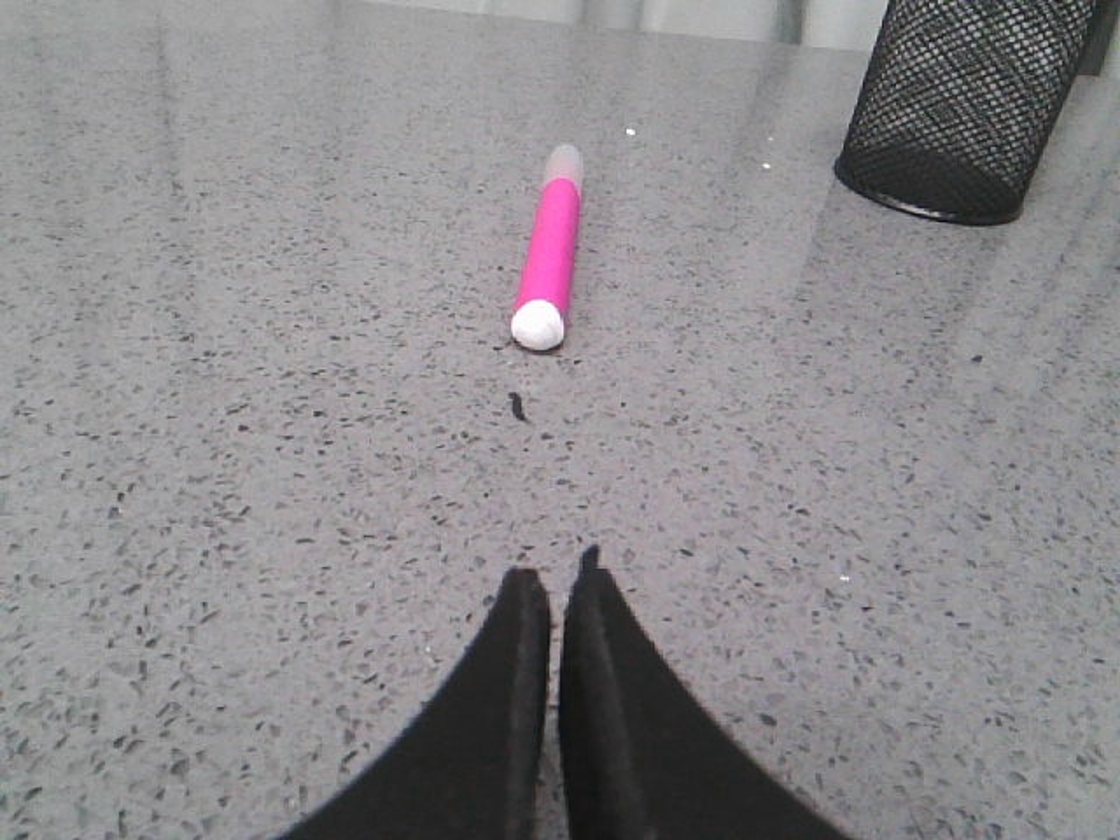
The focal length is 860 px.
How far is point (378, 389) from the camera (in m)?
0.222
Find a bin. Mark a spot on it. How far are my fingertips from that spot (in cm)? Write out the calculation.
Where the fingertips would meet: pixel (557, 630), depth ~ 11.6 cm
Bin: pixel (972, 102), depth ~ 33.4 cm
Forward = object depth - fingertip depth = 33.4 - 11.6 = 21.8 cm
Right of the fingertips ~ 15.8 cm
Down from the fingertips ~ -14.2 cm
Distance = sqrt(forward**2 + right**2 + down**2) = sqrt(21.8**2 + 15.8**2 + (-14.2)**2) = 30.4 cm
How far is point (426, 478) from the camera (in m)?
0.196
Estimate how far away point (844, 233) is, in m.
0.339
